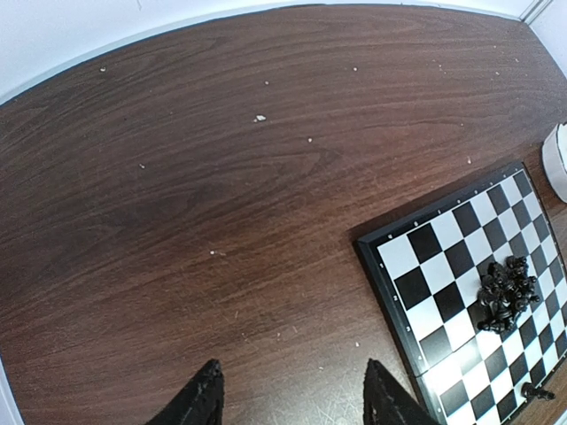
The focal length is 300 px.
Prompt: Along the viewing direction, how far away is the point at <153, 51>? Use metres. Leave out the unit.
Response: 0.297

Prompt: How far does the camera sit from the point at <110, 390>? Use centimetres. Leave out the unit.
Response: 20.8

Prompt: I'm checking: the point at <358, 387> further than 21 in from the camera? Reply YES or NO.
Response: NO

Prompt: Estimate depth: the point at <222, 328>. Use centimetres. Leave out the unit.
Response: 23.8

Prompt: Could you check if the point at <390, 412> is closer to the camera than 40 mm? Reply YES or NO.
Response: NO

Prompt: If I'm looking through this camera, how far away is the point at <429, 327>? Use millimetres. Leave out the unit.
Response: 245

